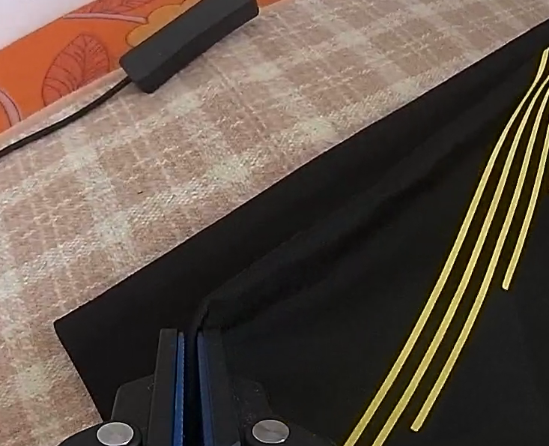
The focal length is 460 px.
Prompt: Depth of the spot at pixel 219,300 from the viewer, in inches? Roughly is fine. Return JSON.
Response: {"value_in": 5}

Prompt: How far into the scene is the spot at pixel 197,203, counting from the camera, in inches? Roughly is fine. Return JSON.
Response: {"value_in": 6}

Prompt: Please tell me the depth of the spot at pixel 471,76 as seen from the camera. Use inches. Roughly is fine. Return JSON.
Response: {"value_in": 7}

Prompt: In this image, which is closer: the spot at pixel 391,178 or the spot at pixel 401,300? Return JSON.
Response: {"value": "spot at pixel 401,300"}

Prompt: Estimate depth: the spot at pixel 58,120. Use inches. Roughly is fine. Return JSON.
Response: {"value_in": 8}

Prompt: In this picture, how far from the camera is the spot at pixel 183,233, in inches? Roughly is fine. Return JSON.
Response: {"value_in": 6}

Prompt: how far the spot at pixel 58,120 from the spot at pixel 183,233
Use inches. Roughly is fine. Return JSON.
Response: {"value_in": 4}

